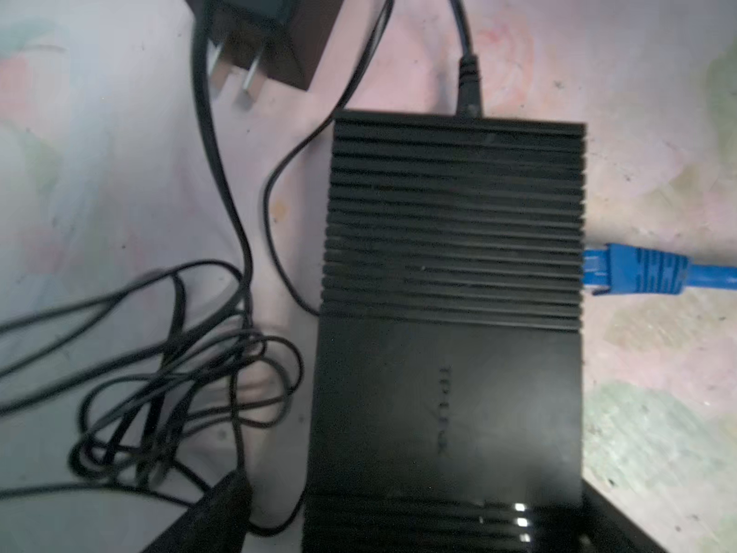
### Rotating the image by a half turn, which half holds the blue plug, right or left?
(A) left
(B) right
A

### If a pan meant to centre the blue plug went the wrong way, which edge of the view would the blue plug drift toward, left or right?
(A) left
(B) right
B

